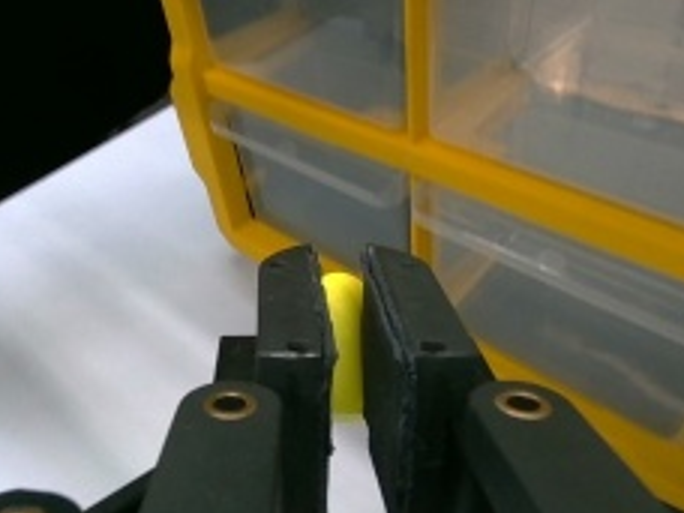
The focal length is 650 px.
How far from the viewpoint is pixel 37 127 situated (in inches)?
51.77

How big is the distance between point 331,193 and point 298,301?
0.707 feet

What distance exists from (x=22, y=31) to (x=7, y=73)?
0.086 metres

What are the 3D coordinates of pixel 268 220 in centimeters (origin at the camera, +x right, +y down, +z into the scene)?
(-4.1, -2.0, 36.2)

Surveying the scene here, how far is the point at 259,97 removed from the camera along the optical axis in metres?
0.284

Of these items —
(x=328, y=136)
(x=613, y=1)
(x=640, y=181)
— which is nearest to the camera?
(x=613, y=1)

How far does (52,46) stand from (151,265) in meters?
1.077

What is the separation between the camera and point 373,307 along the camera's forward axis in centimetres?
9.6

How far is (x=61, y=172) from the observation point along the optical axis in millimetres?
476

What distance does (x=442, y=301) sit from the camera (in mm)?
92

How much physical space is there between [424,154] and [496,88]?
37mm

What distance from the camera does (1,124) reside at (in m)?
1.258

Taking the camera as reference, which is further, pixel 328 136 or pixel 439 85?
pixel 328 136

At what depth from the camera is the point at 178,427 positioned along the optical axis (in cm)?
6.5

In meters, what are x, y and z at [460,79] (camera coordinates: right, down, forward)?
(0.038, -0.058, 0.217)

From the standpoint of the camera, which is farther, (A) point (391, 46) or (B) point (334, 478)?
(B) point (334, 478)

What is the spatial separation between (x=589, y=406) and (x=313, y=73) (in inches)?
6.72

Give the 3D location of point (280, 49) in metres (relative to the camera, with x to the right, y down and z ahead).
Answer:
(-0.026, -0.085, 0.267)

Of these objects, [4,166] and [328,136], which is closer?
[328,136]

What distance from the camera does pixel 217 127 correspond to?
312 mm

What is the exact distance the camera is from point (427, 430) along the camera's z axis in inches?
3.13

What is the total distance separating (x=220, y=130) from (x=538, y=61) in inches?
6.51

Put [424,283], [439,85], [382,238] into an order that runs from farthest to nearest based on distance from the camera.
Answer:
1. [382,238]
2. [439,85]
3. [424,283]
